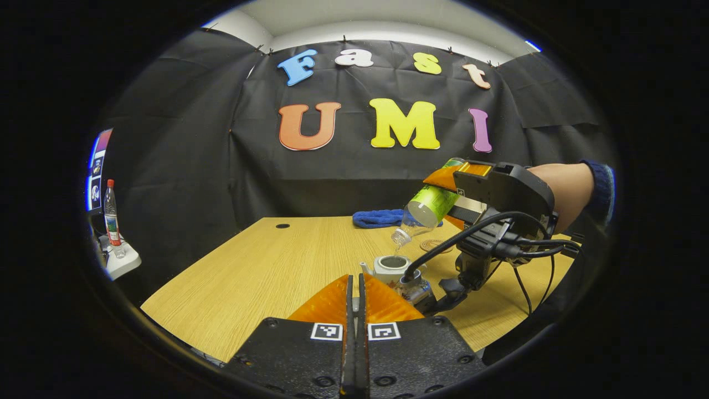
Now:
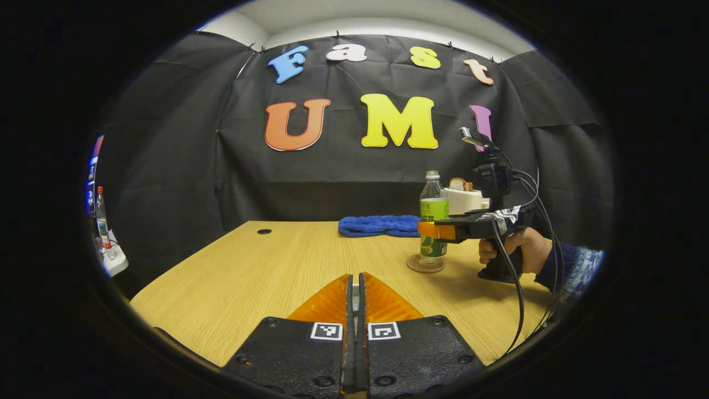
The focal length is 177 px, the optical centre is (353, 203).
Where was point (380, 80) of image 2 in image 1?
[387, 85]
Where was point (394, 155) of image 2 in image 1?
[401, 155]
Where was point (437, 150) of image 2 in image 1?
[439, 150]
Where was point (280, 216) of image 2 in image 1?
[294, 213]
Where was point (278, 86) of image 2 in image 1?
[290, 89]
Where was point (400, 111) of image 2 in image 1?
[405, 114]
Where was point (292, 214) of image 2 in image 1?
[306, 210]
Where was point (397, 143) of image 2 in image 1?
[404, 144]
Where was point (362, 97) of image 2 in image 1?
[371, 102]
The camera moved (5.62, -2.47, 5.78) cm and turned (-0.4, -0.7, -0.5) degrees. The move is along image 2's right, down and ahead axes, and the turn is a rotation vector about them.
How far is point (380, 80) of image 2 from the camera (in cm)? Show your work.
Same point in image 1: (387, 85)
Lens distortion: too large to triangulate
Depth ≈ 63.8 cm
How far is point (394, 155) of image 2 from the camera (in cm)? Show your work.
Same point in image 1: (401, 155)
Lens distortion: too large to triangulate
Depth ≈ 67.6 cm
